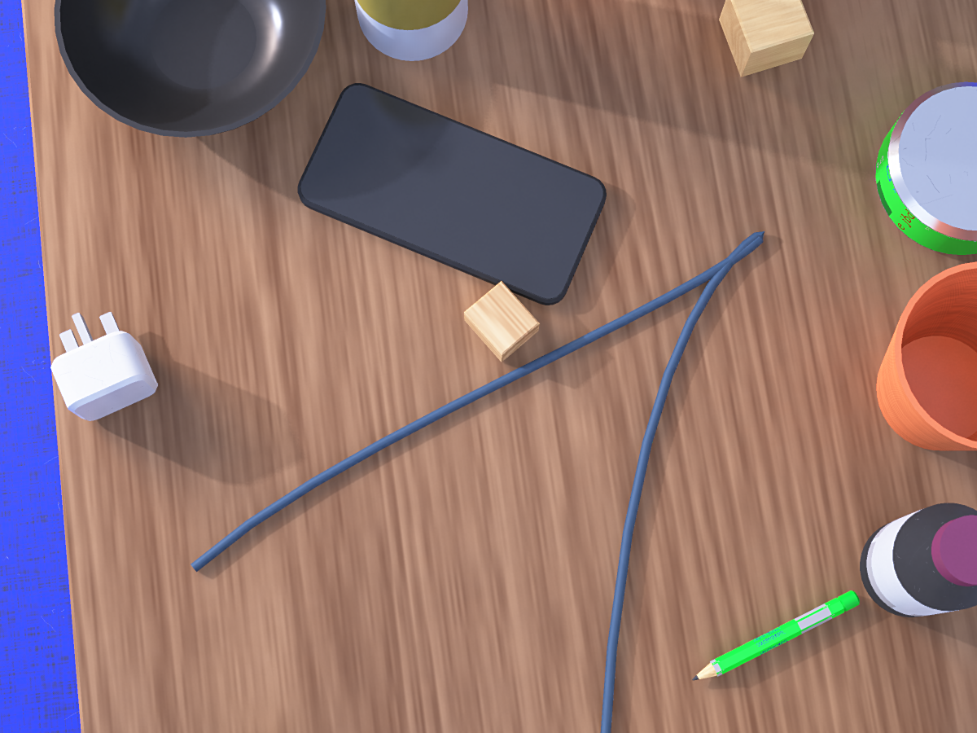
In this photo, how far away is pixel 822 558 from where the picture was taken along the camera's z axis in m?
0.780

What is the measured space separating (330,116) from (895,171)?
294mm

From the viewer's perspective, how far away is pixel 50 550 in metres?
1.590

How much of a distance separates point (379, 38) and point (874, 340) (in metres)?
0.303

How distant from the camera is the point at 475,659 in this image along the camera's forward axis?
77.0 centimetres

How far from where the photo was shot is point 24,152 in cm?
167.7

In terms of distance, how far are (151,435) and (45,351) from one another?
0.891 m

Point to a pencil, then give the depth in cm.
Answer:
(779,635), 76.5 cm

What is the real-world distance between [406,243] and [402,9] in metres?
0.119

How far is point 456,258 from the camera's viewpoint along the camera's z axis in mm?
803

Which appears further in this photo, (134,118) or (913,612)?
(134,118)

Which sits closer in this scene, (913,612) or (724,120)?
(913,612)

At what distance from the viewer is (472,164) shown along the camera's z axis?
81.4cm

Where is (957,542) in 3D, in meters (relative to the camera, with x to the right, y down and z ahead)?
(0.204, 0.077, 0.674)

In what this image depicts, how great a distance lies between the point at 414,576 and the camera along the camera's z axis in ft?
2.554

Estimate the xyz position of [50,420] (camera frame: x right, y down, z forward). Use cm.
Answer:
(-45.7, 5.6, 161.7)

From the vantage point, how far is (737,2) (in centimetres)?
80.4

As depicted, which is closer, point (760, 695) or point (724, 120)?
point (760, 695)
